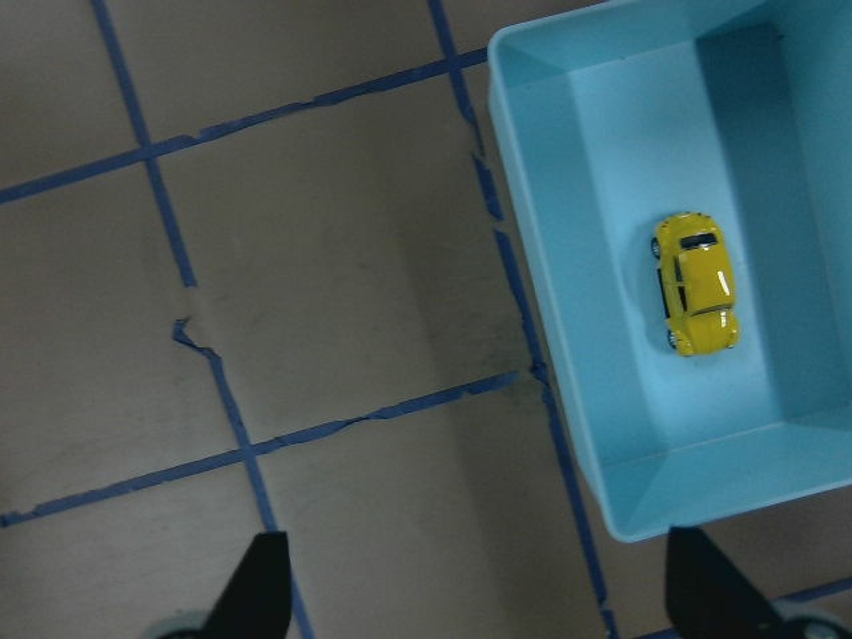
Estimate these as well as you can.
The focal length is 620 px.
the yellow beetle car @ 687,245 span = 0.104 m
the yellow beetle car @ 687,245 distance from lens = 0.436 m
